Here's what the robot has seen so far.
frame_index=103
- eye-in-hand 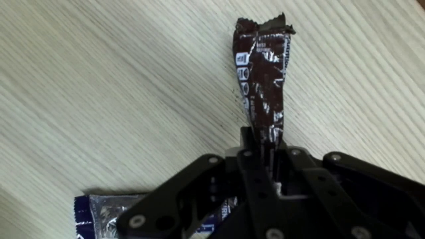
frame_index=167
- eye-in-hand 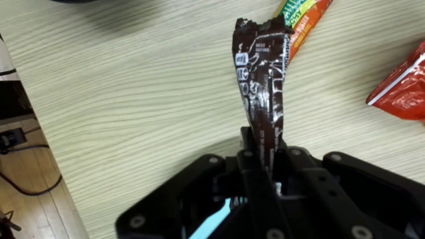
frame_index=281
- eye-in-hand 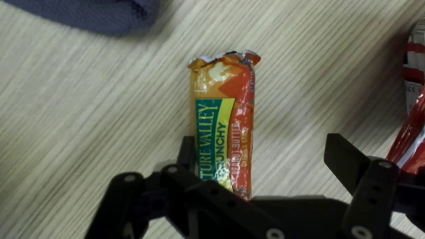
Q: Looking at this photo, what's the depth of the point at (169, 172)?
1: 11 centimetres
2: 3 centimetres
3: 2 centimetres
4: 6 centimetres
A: 1
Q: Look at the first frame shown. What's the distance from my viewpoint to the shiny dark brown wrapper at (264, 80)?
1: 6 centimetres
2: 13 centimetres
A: 2
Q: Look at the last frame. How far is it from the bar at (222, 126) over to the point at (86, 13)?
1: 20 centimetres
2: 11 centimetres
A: 2
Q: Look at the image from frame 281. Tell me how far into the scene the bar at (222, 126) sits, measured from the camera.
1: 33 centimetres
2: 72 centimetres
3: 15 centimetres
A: 3
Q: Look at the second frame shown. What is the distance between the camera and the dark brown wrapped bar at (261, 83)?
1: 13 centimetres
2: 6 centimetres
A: 1
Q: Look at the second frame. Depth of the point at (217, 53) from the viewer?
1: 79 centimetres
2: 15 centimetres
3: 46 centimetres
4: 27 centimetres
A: 4
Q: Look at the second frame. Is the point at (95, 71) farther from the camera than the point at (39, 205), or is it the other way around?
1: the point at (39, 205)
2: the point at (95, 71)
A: 1
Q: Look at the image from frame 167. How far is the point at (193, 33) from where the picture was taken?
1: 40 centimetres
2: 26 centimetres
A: 2
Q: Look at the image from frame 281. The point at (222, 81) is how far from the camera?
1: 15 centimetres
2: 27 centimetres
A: 1
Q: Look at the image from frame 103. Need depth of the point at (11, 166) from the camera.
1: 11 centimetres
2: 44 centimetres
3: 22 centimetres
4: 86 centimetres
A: 3
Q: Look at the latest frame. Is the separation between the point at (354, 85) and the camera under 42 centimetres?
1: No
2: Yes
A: 2
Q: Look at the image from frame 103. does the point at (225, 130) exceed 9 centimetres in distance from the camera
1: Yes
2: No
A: 1
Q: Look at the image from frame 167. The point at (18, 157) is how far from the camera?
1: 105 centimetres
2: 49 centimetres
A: 1
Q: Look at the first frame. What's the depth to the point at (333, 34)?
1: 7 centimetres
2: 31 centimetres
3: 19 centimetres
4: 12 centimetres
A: 3
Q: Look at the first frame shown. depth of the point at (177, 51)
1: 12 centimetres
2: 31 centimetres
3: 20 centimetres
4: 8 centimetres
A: 3
